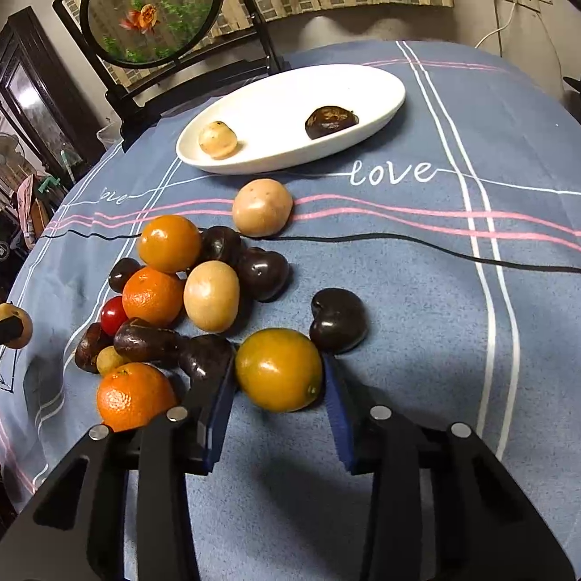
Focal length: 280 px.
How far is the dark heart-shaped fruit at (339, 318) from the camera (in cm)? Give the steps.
Physical span ≈ 3.0 cm
Endpoints: (337, 353), (341, 288)
Apparent span = √((341 - 337)² + (353 - 288)²) = 65 px
Depth = focal length × physical span / apparent span = 280 × 3.0 / 65 = 12.9 cm
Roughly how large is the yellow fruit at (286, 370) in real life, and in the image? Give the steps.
Physical span ≈ 3.7 cm
Endpoints: (235, 370), (322, 370)
Apparent span = 322 - 235 = 87 px
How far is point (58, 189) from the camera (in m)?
1.394
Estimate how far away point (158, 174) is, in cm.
31.2
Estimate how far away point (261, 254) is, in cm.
15.4
